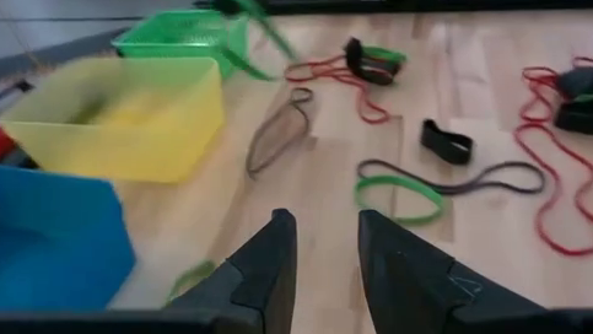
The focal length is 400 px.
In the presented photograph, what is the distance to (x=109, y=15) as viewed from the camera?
11.115 ft

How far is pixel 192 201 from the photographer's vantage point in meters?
0.341

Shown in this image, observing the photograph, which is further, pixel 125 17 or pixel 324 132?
pixel 125 17

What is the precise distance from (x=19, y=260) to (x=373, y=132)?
0.322 metres

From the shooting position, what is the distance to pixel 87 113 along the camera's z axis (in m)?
0.457

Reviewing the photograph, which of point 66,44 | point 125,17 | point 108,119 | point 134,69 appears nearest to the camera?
point 134,69

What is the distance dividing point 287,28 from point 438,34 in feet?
0.723

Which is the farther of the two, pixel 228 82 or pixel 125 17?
pixel 125 17

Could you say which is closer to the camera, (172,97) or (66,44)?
(172,97)

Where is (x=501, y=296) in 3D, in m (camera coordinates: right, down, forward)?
(0.032, 0.020, 0.062)

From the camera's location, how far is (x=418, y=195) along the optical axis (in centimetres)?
31.7

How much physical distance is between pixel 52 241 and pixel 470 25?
55.6cm

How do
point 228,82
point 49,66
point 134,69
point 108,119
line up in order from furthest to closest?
point 49,66 → point 228,82 → point 108,119 → point 134,69

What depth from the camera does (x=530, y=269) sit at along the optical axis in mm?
257

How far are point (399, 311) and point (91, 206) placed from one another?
27.5 cm

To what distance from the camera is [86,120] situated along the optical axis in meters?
0.455

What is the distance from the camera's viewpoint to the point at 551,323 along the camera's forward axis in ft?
0.126

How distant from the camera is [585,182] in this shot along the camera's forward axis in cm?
30.8

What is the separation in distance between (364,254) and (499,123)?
33.1cm

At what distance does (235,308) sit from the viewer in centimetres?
5.8

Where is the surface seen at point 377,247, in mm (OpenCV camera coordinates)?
(18, 18, 88)

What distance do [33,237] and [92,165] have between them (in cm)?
7.7

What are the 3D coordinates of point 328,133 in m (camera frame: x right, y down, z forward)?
(0.031, -0.033, 0.393)
